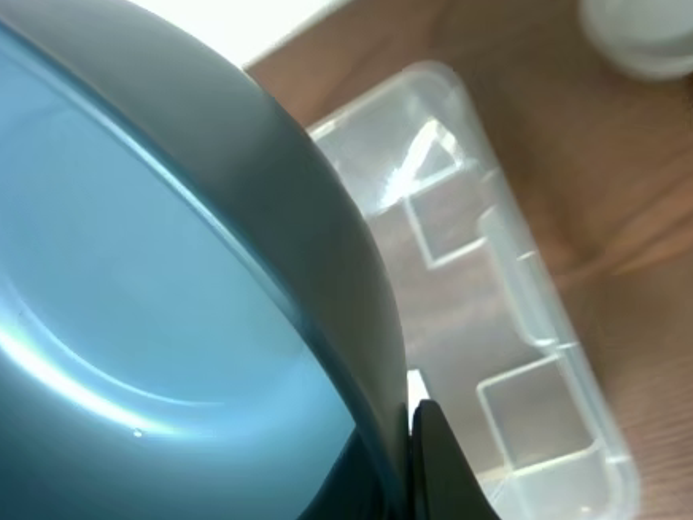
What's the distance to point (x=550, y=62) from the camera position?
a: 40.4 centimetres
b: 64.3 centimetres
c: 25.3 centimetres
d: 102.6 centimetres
a: 40.4 centimetres

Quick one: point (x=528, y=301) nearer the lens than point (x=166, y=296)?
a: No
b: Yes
a: No

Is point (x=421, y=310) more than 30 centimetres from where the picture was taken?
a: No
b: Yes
b: Yes

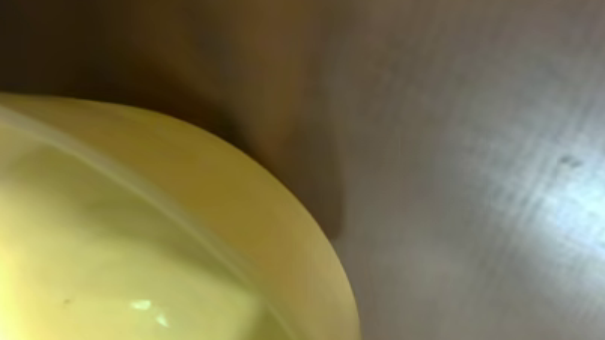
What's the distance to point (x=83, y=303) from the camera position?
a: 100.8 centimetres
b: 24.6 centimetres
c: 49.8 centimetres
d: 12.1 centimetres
d: 12.1 centimetres

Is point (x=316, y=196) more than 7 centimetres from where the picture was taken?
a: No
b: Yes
b: Yes

